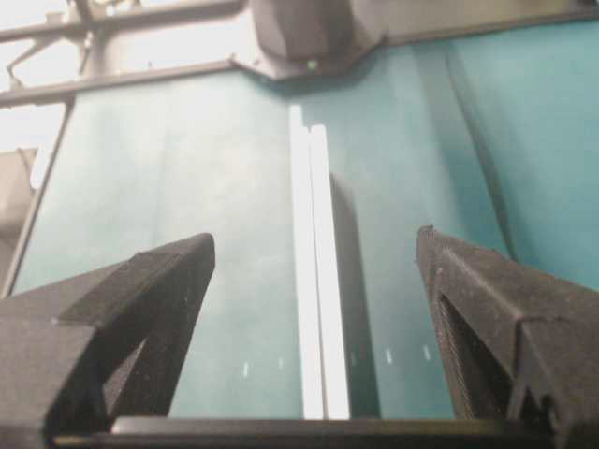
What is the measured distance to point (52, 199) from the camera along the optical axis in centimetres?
63.9

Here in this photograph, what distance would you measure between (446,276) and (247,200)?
0.481m

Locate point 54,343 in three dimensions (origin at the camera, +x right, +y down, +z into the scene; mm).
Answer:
(-33, 15, 84)

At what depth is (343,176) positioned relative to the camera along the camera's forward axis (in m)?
0.607

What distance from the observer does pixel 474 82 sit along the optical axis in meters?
0.675

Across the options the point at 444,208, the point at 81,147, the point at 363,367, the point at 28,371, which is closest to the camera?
the point at 28,371

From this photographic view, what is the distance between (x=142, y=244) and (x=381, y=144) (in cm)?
26.1

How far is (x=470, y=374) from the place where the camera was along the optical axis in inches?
4.89

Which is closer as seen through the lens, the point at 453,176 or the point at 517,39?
the point at 453,176

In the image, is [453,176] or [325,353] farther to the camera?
[453,176]

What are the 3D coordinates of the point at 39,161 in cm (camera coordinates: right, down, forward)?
(-28.9, -8.1, 68.6)

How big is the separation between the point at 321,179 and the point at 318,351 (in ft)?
0.559

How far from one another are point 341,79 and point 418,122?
0.389ft

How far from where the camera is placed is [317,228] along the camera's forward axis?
0.534m

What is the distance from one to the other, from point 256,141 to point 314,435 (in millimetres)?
595

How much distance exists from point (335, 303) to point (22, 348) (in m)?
0.418

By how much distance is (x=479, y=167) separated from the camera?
23.25 inches

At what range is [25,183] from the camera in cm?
66.4

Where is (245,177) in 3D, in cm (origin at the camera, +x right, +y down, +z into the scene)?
(-5.1, -5.7, 62.3)

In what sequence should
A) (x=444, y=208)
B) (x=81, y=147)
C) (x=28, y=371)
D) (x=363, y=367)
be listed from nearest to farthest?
(x=28, y=371) → (x=363, y=367) → (x=444, y=208) → (x=81, y=147)

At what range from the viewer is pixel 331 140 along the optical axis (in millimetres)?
643

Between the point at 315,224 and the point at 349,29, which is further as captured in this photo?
the point at 349,29

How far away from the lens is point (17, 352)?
0.083 meters
